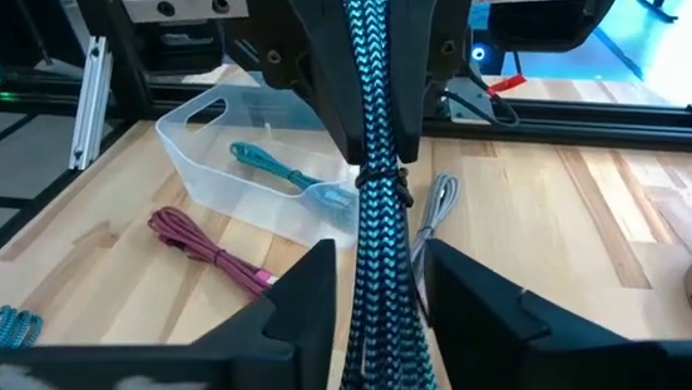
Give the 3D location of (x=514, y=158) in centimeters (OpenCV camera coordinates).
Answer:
(18.4, -4.0, 44.1)

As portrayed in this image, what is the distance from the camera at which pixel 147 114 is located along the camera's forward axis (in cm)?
51.8

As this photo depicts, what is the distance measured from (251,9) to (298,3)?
27 millimetres

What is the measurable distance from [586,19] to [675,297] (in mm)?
252

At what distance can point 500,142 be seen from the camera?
18.37 inches

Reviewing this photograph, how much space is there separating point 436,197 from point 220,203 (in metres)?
0.199

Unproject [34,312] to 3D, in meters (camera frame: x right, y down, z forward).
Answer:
(-0.231, 0.087, 0.302)

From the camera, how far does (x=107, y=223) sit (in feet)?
1.230

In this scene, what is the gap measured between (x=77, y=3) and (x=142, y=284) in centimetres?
32.1

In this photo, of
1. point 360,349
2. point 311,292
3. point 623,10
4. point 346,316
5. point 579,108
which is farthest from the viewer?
point 623,10

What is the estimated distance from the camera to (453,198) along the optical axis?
0.384m

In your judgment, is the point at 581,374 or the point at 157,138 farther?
the point at 157,138

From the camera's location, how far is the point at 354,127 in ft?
0.329

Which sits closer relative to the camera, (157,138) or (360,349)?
(360,349)

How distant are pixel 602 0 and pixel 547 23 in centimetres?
2.2

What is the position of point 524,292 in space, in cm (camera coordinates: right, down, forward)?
(3.3, 1.8, 7.4)

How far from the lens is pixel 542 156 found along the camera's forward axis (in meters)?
0.444

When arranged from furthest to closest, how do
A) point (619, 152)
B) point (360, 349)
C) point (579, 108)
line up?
point (579, 108)
point (619, 152)
point (360, 349)

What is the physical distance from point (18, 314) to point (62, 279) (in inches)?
1.61

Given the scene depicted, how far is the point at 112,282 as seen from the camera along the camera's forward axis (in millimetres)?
322

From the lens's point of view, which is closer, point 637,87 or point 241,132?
point 241,132

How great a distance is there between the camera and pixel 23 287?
319 millimetres

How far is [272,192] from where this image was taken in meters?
0.320
